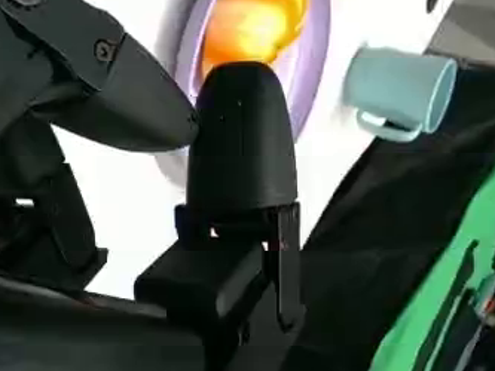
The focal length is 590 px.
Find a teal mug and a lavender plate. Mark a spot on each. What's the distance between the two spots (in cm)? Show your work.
Teal mug: pixel (402, 92), depth ≈ 59.4 cm
Lavender plate: pixel (321, 24), depth ≈ 47.5 cm
Difference in the image plane ≈ 10.9 cm
Depth difference = 59.4 - 47.5 = 11.9 cm
Straight-line distance = √(difference in the image plane² + depth difference²) = √(10.9² + 11.9²) = 16.1 cm
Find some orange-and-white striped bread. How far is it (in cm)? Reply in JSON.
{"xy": [259, 3], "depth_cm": 36.1}
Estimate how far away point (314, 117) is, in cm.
58.0
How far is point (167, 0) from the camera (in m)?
0.34
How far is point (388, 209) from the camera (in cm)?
104.8
